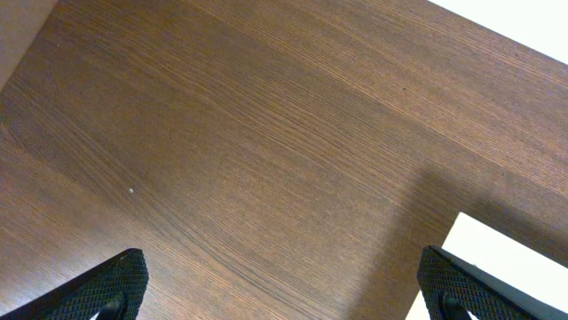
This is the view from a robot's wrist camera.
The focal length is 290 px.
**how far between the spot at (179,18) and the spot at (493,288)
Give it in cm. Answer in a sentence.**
The spot at (493,288) lies at a distance from the spot at (179,18) of about 43.2 cm.

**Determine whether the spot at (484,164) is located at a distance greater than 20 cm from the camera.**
yes

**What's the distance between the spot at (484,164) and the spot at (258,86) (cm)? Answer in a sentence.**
Measured in 3D, the distance from the spot at (484,164) to the spot at (258,86) is 28.8 cm.

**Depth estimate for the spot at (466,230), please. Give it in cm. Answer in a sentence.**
As far as I can tell, the spot at (466,230) is 29.1 cm from the camera.

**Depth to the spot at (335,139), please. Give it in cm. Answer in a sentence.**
The spot at (335,139) has a depth from the camera of 35.4 cm.

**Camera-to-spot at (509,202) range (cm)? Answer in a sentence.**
The spot at (509,202) lies at roughly 33.3 cm from the camera.

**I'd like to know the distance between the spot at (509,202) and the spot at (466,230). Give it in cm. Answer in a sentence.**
The vector from the spot at (509,202) to the spot at (466,230) has a length of 9.1 cm.

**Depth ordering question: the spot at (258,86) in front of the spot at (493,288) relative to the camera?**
no

